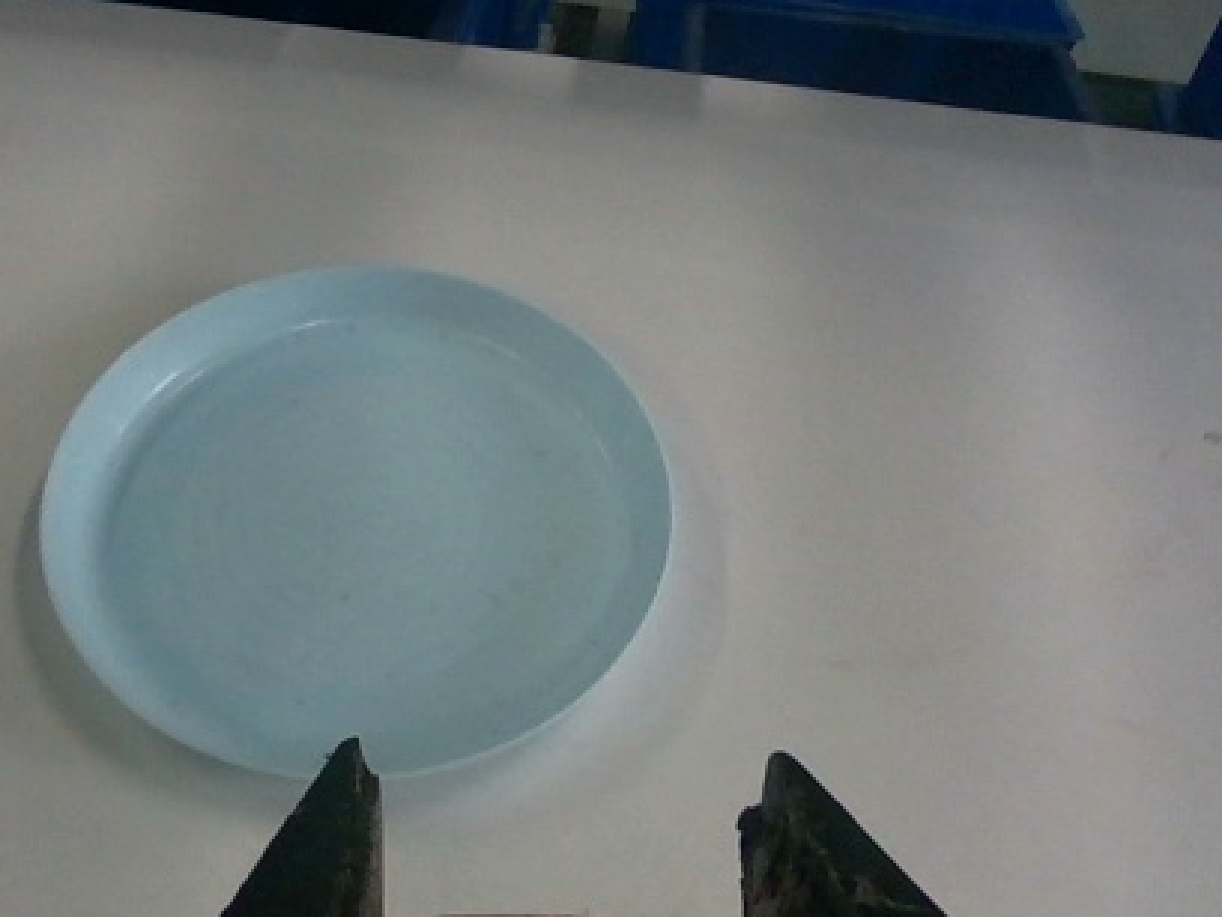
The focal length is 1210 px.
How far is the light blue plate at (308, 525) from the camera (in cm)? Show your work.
Actual size ≈ 18.3 cm
Endpoints: (39, 542), (674, 502)
Apparent size = √((674 − 39)² + (542 − 502)²) = 636 px
Distance from the camera = focal length × actual size / apparent size = 1210 × 18.3 / 636 = 34.8 cm
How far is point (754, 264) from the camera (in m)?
0.442
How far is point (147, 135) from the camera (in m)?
0.474
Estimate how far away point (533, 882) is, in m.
0.304
